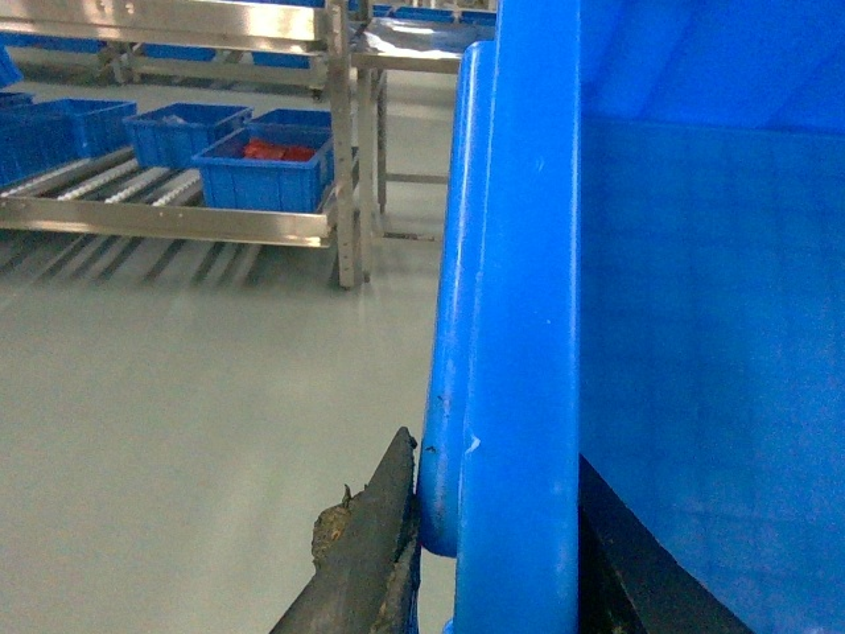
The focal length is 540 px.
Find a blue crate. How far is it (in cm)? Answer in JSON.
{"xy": [235, 184], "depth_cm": 157.8}
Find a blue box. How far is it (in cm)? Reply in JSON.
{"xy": [95, 119], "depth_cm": 205.4}
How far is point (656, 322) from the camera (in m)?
0.250
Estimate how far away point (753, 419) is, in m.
0.237
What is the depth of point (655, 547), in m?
0.070
